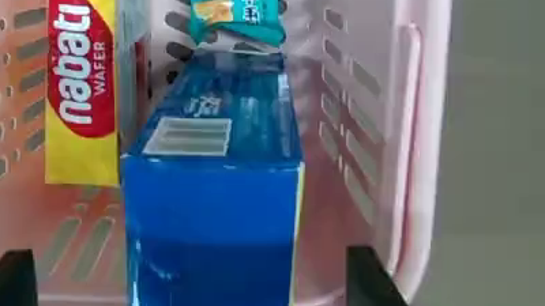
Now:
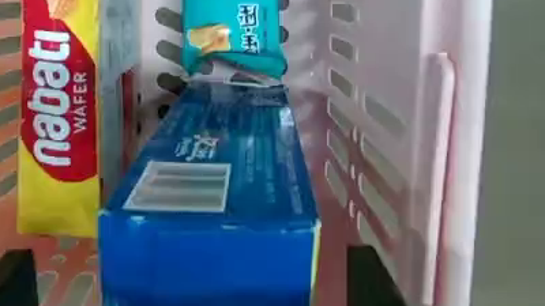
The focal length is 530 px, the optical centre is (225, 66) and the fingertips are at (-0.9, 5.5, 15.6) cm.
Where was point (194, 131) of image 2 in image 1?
[200, 92]
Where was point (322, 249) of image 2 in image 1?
[306, 188]
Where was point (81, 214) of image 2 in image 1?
[101, 165]
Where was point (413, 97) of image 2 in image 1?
[388, 62]
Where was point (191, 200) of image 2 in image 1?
[198, 147]
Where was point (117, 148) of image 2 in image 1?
[132, 109]
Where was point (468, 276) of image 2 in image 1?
[429, 226]
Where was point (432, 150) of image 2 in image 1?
[402, 108]
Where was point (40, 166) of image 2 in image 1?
[65, 124]
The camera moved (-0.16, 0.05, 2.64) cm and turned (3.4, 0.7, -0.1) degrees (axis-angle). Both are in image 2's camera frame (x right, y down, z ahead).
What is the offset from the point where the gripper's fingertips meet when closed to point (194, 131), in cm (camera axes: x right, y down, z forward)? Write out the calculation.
In image 1: (200, 92)
Lens distortion: small
With the camera's turn undone = (200, 92) rotated by (-3.4, -0.7, 0.1) degrees = (193, 124)
Disparity in y = 124 - 131 = -7 px, too small to triangulate
Estimated depth: about 19.4 cm
Right of the camera = (x - centre x) * depth / focal length = (194 - 225) * 19.4 / 530 = -1.1 cm
Down from the camera = (y - centre y) * depth / focal length = (131 - 66) * 19.4 / 530 = 2.4 cm
From the fingertips = (right, down, depth) - fingertips = (-1.1, 2.4, 19.4) - (-0.9, 5.5, 15.6) = (-0.2, -3.1, 3.8) cm
Between the fingers? no
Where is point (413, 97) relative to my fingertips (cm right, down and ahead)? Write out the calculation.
In image 1: (388, 62)
Lens distortion: small
With the camera's turn undone = (388, 62) rotated by (-3.4, -0.7, 0.1) degrees = (381, 94)
Disparity in x = 381 - 413 = -32 px
Pixels from centre = 381 - 225 = 156 px
Depth = (focal length * move right - pixels from centre * move ahead) / disparity = (530 * (-0.16) - 156 * 2.64) / (-32) = (-84.8 - 411.84) / (-32) = -496.64 / (-32) = 15.5 cm
Right of the camera = (x - centre x) * depth / focal length = (413 - 225) * 15.5 / 530 = 5.5 cm
Down from the camera = (y - centre y) * depth / focal length = (97 - 66) * 15.5 / 530 = 0.9 cm
From the fingertips = (right, down, depth) - fingertips = (5.5, 0.9, 15.5) - (-0.9, 5.5, 15.6) = (6.4, -4.6, -0.1) cm
Between the fingers? no
